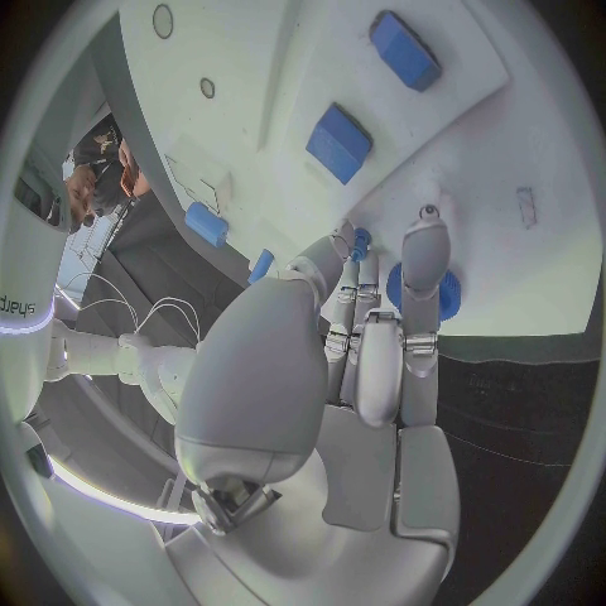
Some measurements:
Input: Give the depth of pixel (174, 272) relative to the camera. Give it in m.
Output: 1.045
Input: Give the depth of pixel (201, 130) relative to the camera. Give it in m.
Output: 0.096
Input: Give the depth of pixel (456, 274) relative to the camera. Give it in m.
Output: 0.092
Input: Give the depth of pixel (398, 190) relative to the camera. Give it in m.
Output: 0.077
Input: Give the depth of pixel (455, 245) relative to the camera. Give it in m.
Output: 0.078
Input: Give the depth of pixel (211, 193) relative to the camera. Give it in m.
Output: 0.134
